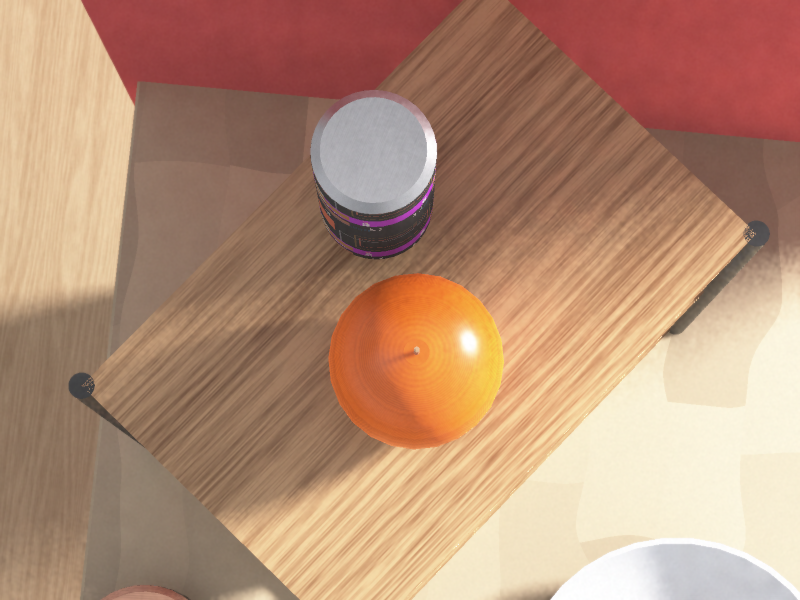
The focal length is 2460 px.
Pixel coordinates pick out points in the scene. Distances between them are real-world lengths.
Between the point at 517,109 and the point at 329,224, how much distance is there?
116 mm

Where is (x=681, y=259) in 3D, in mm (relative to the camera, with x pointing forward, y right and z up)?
(1157, 132, 19)

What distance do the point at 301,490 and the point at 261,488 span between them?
0.019 meters

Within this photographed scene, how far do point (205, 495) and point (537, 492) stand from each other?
0.386 m

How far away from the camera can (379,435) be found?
1.100m

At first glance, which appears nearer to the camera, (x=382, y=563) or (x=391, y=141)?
(x=391, y=141)

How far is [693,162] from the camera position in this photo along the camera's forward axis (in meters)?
1.513

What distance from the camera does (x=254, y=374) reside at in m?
1.150

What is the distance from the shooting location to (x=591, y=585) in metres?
1.449

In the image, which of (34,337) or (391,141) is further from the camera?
(34,337)

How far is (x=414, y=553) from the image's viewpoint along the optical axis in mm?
1138

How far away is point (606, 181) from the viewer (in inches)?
45.74

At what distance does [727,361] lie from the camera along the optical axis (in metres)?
1.497

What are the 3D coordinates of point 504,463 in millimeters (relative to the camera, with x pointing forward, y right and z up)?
(1144, 49, -76)

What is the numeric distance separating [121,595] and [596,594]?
0.280m

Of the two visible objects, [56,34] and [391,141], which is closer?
[391,141]

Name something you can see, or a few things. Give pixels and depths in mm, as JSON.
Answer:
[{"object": "can", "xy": [374, 173], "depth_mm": 1026}]

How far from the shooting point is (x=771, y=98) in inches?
55.36
